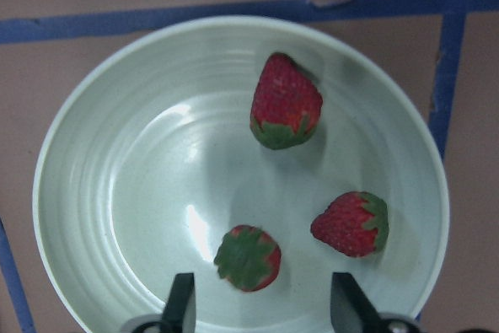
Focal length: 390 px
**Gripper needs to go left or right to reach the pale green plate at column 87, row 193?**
Left.

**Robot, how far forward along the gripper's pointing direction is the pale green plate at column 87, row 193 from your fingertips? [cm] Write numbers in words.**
Four centimetres.

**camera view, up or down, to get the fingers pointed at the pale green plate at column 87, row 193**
Up.

